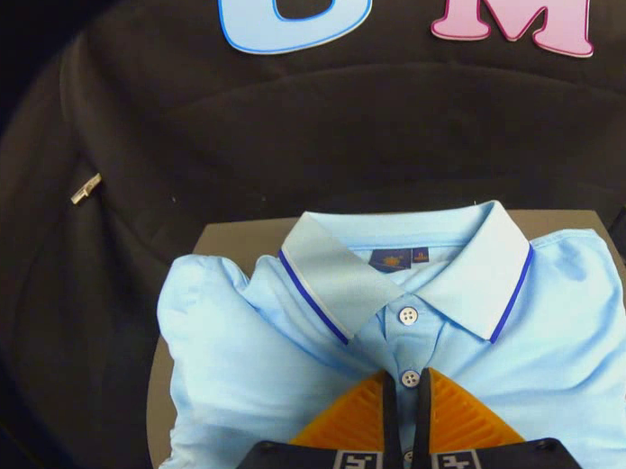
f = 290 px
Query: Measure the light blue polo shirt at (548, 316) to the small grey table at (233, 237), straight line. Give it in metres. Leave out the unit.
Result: 0.264
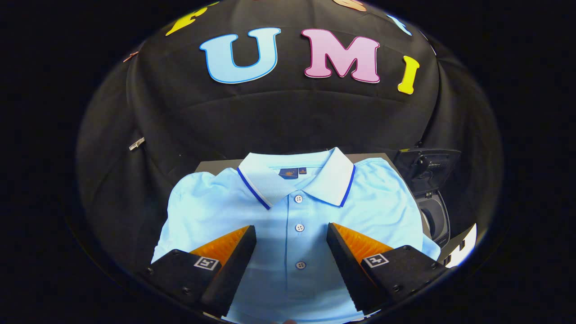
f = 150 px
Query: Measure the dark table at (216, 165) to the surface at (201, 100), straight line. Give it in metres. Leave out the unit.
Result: 0.436
